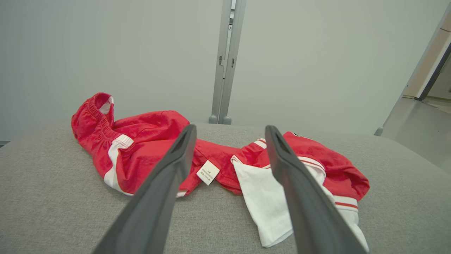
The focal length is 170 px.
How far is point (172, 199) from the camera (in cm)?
7.2
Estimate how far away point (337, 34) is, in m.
0.70
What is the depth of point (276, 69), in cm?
74.3
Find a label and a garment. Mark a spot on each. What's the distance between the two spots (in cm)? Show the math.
Label: pixel (207, 173), depth ≈ 25.9 cm
Garment: pixel (340, 179), depth ≈ 27.7 cm
Gap in the image plane ≈ 21.7 cm
Depth gap = 27.7 − 25.9 = 1.8 cm
Straight-line distance = √(gap in the image plane² + depth gap²) = √(21.7² + 1.8²) = 21.8 cm
